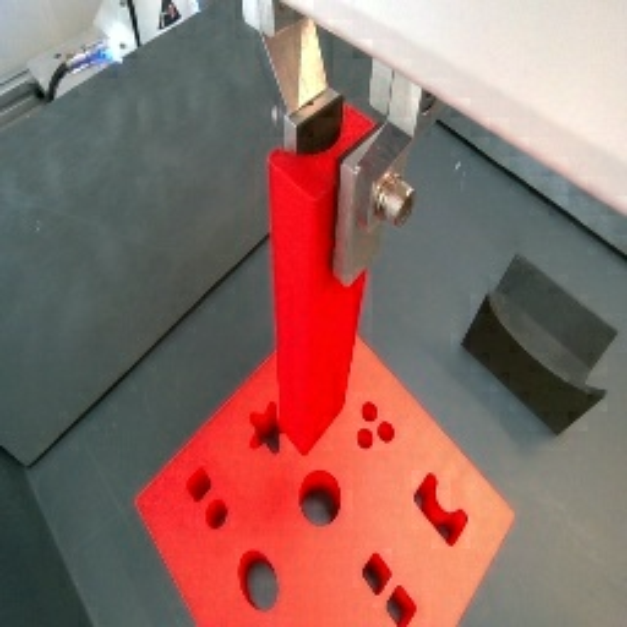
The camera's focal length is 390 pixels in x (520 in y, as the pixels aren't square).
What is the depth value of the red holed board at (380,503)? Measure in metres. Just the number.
0.324

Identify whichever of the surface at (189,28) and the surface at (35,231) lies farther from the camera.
surface at (189,28)

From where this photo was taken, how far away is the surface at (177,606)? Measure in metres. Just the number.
0.337

